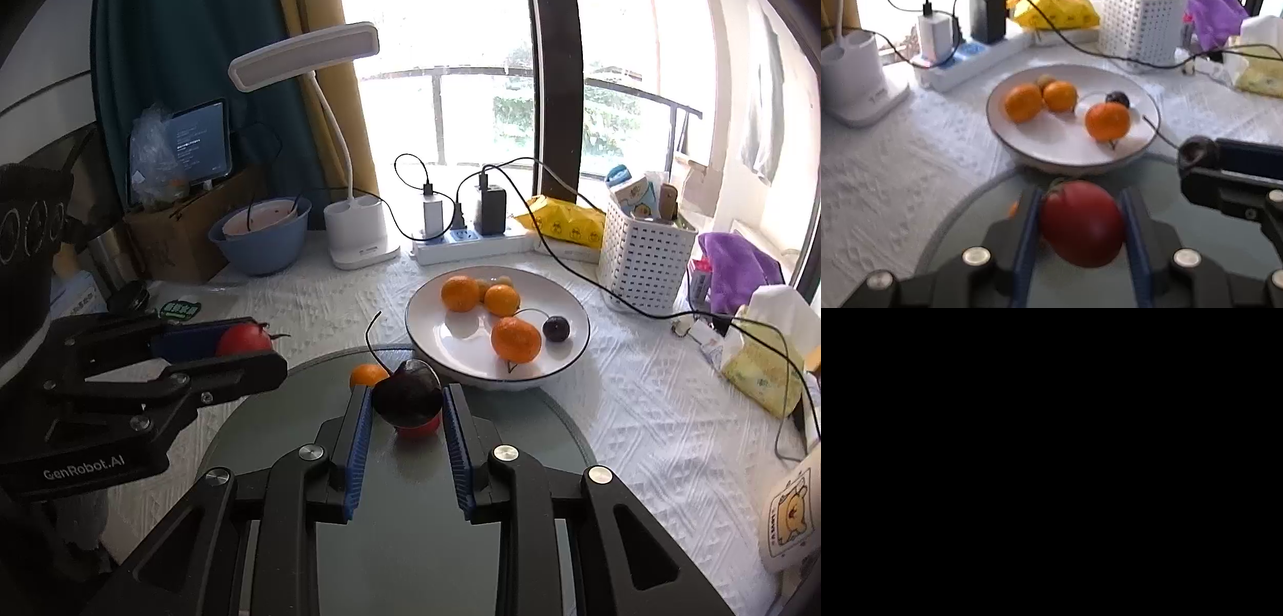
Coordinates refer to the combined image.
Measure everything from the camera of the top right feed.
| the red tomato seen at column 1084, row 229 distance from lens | 10.0cm |
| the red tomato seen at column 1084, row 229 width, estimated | 3.3cm |
